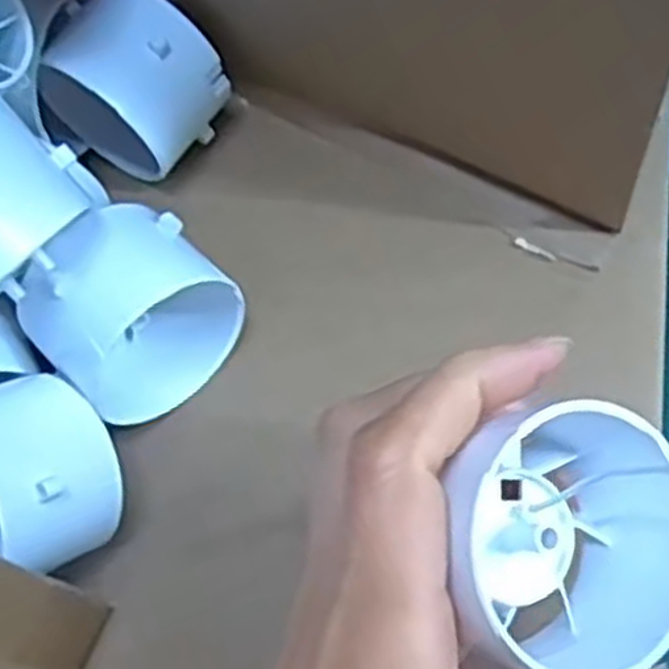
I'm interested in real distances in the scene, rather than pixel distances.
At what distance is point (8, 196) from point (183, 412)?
3.20 inches

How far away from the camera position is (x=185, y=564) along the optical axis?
0.268 meters

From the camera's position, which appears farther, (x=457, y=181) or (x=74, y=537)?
(x=457, y=181)

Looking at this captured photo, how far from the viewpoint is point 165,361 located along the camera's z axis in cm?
28.0

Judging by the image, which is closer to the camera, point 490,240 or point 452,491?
point 452,491

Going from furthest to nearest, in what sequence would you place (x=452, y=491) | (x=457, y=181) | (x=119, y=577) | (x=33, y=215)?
1. (x=457, y=181)
2. (x=119, y=577)
3. (x=33, y=215)
4. (x=452, y=491)

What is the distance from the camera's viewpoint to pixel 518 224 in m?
0.288

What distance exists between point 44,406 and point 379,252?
0.108m

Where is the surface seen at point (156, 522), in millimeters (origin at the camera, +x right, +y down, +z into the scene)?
(-49, 51, 272)

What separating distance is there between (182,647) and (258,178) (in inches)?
5.60

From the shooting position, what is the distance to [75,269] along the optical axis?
251 millimetres

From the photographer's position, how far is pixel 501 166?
0.296 metres

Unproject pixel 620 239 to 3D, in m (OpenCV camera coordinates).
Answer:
(0.081, -0.027, 0.279)

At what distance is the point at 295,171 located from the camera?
311 millimetres

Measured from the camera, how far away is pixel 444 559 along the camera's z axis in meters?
0.168

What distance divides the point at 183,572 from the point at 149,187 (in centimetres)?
12.6

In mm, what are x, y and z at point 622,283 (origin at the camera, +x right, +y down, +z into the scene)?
(80, -14, 275)

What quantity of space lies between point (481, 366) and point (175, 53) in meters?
0.158

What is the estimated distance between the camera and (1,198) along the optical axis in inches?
8.95

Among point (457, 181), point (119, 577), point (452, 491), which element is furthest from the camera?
point (457, 181)

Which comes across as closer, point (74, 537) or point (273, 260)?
point (74, 537)

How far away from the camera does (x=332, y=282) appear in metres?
0.296

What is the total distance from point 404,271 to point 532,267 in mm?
38
